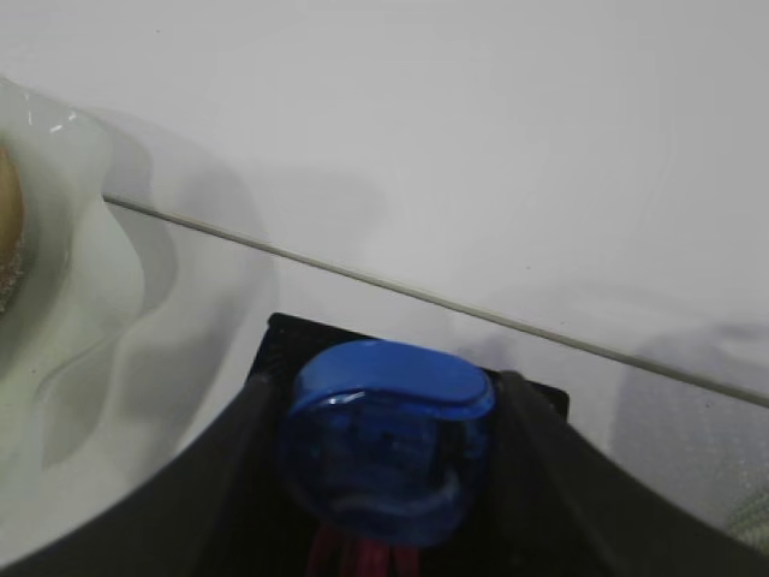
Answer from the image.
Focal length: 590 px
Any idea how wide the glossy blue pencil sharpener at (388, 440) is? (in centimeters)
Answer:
Probably around 3.7 cm.
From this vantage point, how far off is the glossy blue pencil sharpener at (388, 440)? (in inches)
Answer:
Roughly 4.0 in.
